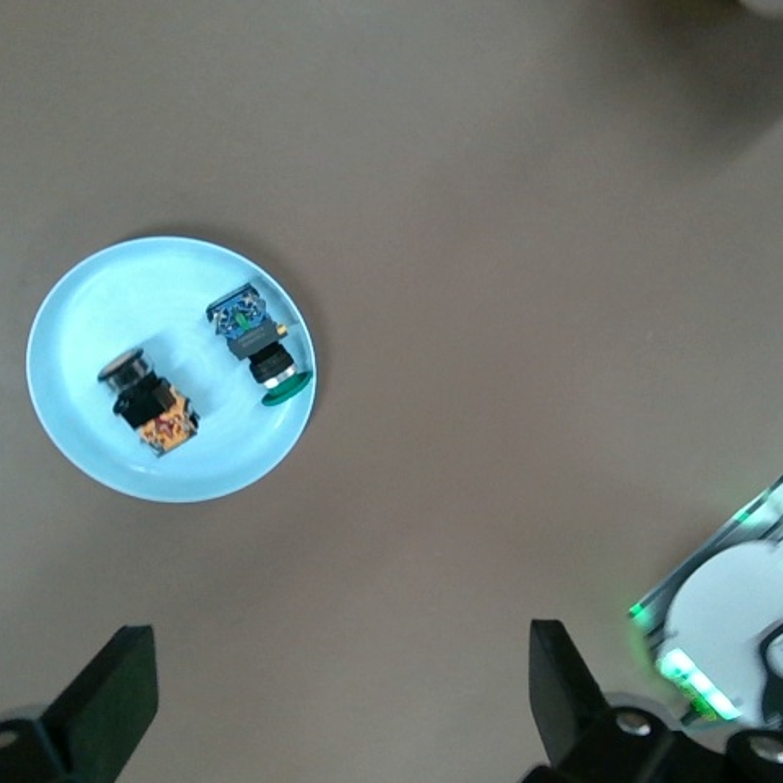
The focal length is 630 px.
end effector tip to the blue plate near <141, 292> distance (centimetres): 32.2
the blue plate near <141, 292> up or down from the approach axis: up
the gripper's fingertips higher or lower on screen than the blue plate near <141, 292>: lower
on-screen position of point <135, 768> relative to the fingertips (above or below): below
